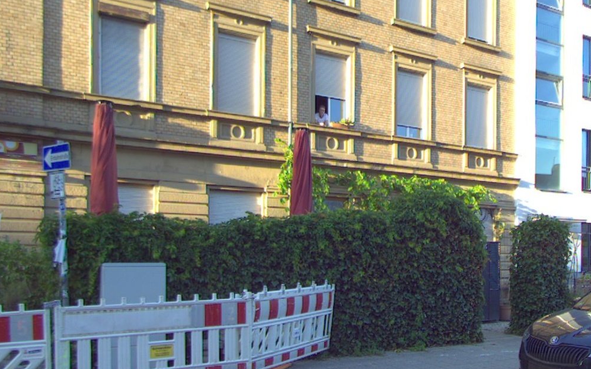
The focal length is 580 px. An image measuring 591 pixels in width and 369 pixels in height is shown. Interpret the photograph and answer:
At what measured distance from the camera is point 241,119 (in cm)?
1627

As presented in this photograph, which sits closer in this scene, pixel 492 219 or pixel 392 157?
pixel 392 157

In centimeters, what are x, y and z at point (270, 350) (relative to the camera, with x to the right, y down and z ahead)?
(-33, 211, 763)

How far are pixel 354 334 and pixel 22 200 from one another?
8.54 meters

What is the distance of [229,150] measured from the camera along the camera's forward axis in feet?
51.8

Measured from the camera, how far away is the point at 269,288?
862 centimetres

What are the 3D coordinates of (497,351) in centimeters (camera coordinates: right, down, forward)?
(325, 257, 894)

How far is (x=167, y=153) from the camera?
1532 cm

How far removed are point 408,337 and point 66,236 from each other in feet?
18.0

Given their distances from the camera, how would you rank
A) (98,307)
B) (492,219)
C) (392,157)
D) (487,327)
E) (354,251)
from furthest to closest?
(492,219)
(392,157)
(487,327)
(354,251)
(98,307)

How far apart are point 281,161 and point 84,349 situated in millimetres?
10402

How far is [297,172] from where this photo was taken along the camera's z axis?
1298cm

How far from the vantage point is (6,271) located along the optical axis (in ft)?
27.1

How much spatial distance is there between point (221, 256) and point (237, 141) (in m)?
7.99

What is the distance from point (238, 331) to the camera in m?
7.01

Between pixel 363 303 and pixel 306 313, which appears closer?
pixel 306 313

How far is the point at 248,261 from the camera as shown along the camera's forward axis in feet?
28.2

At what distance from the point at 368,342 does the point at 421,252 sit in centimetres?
176

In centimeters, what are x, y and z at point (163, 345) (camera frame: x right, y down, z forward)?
(-148, 176, 665)

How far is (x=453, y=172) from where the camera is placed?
19.1 meters

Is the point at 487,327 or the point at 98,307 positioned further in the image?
the point at 487,327

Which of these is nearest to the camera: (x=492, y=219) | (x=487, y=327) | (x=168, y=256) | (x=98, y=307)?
(x=98, y=307)

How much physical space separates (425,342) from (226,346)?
167 inches
